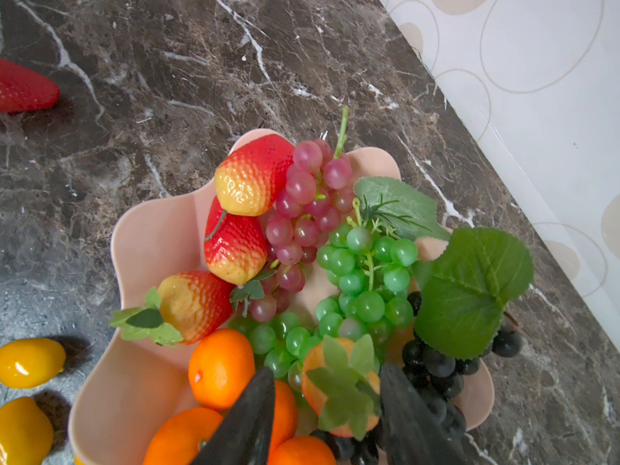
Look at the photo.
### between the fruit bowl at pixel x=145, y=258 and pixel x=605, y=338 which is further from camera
pixel x=605, y=338

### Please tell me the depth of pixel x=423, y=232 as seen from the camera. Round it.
roughly 19 cm

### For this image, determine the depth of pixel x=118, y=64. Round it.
roughly 26 cm

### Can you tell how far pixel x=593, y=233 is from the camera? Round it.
roughly 27 cm

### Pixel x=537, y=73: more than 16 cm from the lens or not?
yes

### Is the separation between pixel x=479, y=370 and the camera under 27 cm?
yes

